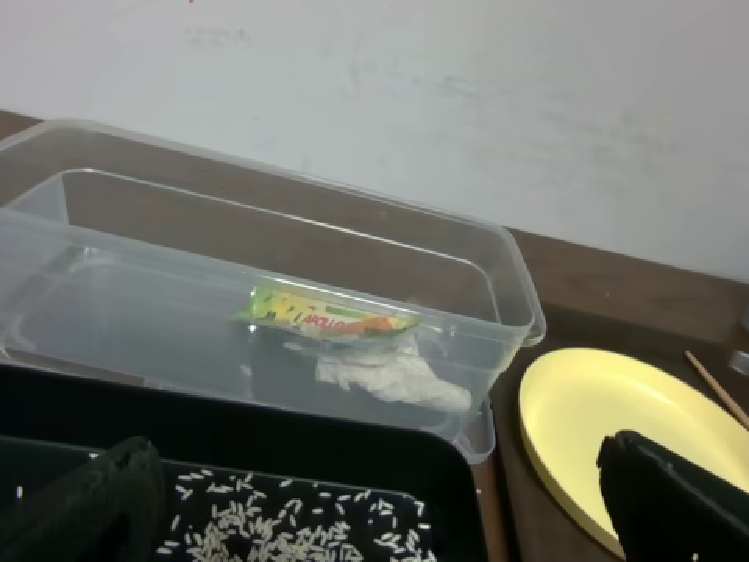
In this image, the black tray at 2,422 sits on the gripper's left.
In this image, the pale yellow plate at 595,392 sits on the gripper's right.
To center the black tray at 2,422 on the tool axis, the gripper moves 18.3 centimetres left and 9.6 centimetres down.
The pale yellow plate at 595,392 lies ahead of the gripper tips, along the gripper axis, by 23.9 centimetres.
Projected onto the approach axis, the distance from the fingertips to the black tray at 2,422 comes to 11.8 centimetres.
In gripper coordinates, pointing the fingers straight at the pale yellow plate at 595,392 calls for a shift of 16.6 centimetres right and 17.4 centimetres down.
